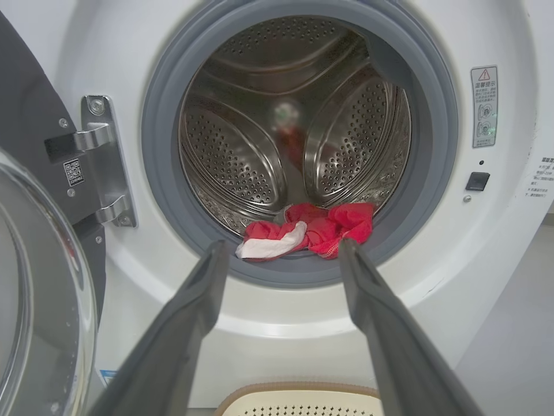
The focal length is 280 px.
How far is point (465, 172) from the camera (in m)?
0.311
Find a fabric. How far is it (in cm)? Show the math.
Pixel: (327, 226)
Edge pixels: (245, 233), (371, 229)
Size in pixels = sqrt((371 - 245)^2 + (233 - 229)^2) = 126 px
Actual size: about 17.8 cm
Depth = focal length * actual size / size in pixels = 280 * 17.8 / 126 = 39.6 cm
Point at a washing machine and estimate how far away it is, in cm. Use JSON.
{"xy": [419, 82], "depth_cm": 26.3}
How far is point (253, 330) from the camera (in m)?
0.398
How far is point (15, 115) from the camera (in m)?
0.184
